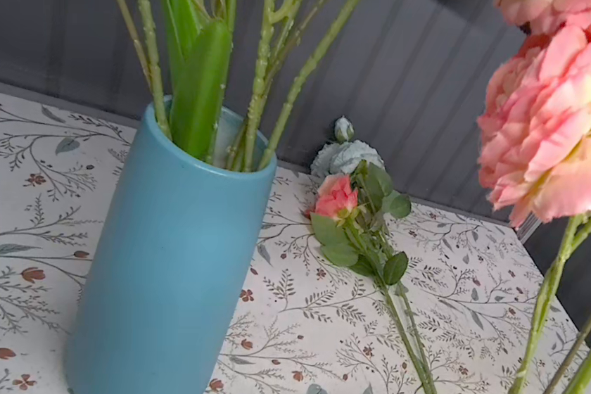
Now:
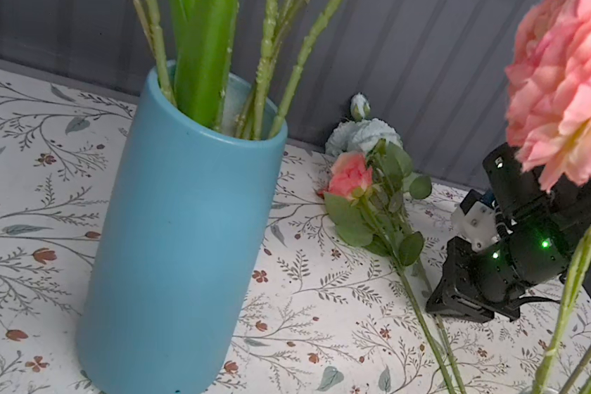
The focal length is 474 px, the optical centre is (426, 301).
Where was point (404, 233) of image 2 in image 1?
[386, 253]
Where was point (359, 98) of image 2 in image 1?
[343, 122]
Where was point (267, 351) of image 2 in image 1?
[252, 369]
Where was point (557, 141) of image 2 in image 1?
[523, 186]
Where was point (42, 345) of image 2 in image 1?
[30, 363]
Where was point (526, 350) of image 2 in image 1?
[506, 367]
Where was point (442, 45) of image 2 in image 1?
[427, 72]
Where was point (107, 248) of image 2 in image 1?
[99, 271]
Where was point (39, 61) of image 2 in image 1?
[29, 81]
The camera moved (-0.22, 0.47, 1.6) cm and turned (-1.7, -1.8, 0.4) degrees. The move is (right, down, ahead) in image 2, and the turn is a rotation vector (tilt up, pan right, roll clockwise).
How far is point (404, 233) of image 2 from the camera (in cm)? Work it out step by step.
Same point in image 1: (386, 253)
Lens distortion: small
Without the rotation = (386, 253) rotated by (1.7, 1.8, -0.4) degrees = (400, 239)
Parallax in y = 239 − 233 = 6 px, too small to triangulate
Depth by eye ≈ 62.5 cm
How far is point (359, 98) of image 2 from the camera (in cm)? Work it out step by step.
Same point in image 1: (343, 122)
Lens distortion: small, but non-square pixels can throw off triangulation
Depth by eye ≈ 67.8 cm
